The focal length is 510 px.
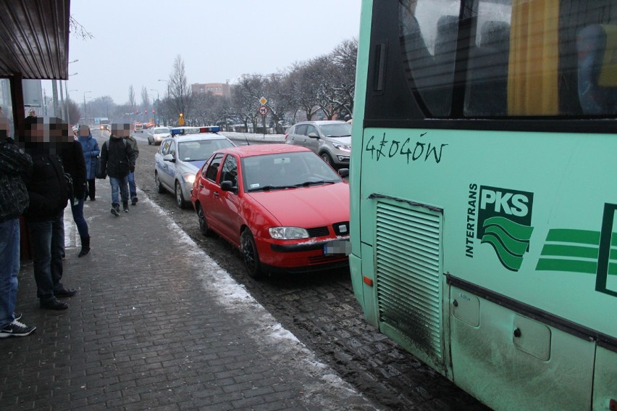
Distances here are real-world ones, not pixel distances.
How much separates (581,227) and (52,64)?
8.90m

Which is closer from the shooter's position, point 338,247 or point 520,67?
point 520,67

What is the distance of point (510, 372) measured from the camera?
2629mm

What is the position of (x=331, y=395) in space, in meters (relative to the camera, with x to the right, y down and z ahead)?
(0.17, 1.44, 3.84)

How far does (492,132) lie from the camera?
267 centimetres

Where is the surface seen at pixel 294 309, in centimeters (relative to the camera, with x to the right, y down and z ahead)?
(-16, 119, 580)

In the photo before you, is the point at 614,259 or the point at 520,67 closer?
the point at 614,259

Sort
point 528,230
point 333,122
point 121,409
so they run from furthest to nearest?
point 333,122 > point 121,409 > point 528,230

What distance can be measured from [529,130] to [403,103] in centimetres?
111

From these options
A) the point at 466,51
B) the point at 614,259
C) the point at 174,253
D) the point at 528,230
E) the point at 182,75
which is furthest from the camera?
the point at 182,75

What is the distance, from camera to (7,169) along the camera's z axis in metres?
4.51

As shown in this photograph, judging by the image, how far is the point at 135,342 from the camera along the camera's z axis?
16.1 feet

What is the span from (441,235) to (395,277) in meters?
0.64

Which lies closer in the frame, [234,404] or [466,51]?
[466,51]

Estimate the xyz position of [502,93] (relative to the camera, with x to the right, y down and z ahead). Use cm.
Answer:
(103, -59, 269)

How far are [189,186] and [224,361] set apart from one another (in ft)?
26.7

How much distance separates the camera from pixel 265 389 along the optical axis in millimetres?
3947

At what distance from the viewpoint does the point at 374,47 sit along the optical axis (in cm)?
369

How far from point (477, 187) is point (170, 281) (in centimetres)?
499

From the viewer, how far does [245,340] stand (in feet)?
15.9

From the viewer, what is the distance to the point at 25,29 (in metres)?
5.87

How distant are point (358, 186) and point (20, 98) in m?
6.18

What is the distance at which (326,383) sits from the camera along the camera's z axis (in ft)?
13.2
